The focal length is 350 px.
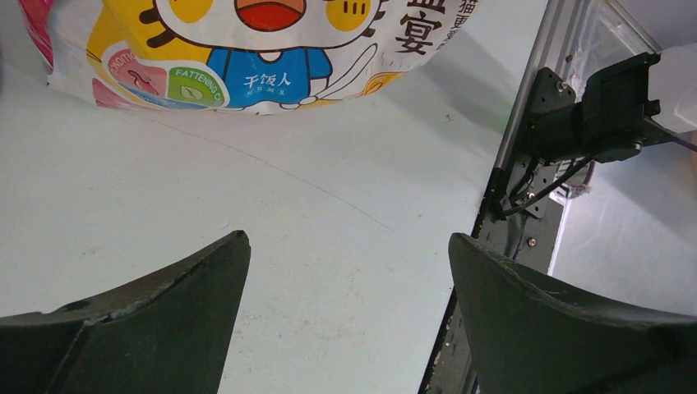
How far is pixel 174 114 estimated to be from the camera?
11.50 inches

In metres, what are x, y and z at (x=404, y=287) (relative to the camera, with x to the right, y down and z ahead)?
(0.055, 0.092, 0.362)

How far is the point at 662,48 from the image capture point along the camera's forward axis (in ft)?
1.980

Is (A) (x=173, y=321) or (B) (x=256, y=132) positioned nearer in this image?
(A) (x=173, y=321)

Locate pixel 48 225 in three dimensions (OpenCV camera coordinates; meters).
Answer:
(-0.217, 0.020, 0.251)

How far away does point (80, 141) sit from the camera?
0.264 meters

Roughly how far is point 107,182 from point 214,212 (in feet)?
0.266

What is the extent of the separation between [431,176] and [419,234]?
66mm

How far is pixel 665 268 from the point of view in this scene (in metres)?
0.551

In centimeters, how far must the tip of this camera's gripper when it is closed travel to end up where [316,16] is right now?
11.0

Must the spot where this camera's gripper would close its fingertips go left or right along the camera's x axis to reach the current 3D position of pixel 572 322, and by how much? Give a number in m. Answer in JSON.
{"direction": "right", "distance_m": 0.044}

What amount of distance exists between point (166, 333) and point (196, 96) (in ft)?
0.471

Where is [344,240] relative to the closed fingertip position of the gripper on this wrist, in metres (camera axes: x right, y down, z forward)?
(-0.004, 0.023, 0.192)

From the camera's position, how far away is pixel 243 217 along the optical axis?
0.305m

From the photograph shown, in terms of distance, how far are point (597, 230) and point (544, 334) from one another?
517mm

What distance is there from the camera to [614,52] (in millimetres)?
549

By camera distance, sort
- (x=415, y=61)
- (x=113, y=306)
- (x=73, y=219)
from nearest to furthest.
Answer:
(x=113, y=306)
(x=415, y=61)
(x=73, y=219)

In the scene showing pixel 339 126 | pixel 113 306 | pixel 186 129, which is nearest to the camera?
pixel 113 306

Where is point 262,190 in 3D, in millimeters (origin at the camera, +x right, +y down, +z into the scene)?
(-79, -6, 314)

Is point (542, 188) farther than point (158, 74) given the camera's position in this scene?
Yes

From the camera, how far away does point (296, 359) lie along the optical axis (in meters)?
0.311

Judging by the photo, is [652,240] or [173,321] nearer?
[173,321]

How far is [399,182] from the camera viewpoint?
1.223ft

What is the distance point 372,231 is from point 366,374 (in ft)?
0.450

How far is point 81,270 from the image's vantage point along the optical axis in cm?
25.6

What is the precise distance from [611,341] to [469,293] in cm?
6.7

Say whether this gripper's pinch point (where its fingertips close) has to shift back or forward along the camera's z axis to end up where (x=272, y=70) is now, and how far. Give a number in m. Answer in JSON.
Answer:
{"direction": "forward", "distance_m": 0.041}
